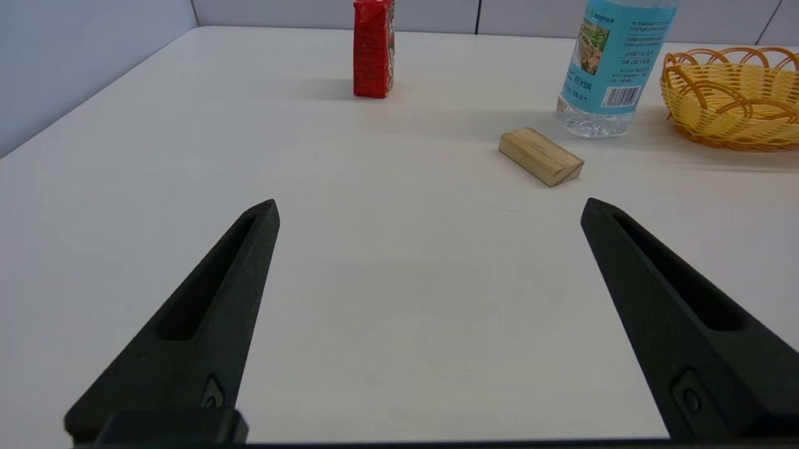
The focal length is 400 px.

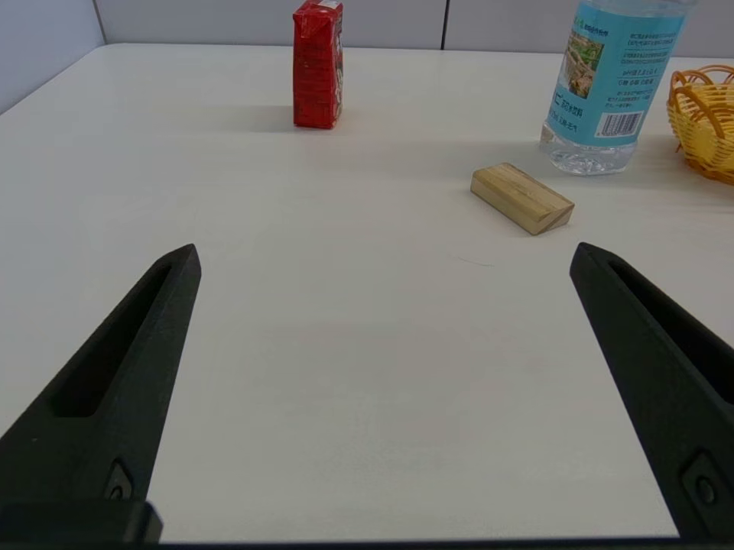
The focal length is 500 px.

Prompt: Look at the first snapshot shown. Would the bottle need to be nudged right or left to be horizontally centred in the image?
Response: left

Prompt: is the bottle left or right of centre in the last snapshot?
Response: right

